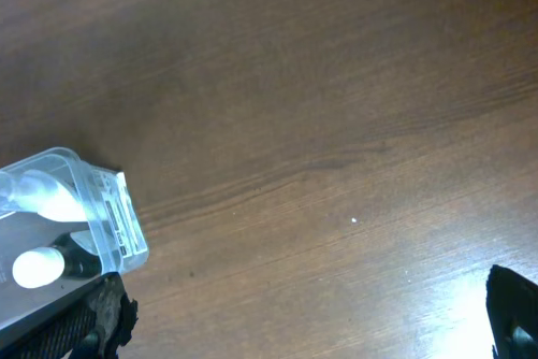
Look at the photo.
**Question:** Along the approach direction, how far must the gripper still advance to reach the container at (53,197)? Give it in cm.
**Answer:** 19.7cm more.

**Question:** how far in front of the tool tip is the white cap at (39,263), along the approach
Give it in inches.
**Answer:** 6.0in.

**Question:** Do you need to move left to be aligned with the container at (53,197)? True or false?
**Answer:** true

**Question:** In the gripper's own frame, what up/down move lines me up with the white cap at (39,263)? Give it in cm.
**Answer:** The gripper should go 12.2cm down.

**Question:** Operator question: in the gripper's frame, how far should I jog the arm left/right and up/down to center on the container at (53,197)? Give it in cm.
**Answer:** You'd move 21.6cm left and 8.5cm down.

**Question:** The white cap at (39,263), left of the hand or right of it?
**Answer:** The white cap at (39,263)? left.

